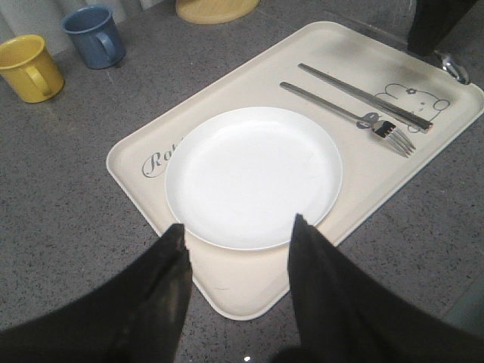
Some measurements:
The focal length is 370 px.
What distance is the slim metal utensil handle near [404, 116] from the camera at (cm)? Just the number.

42.3

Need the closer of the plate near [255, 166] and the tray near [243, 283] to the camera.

tray

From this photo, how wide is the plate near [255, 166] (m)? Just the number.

0.182

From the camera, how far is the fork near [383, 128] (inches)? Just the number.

15.9

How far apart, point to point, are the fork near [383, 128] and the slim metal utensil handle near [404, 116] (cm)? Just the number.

3.9

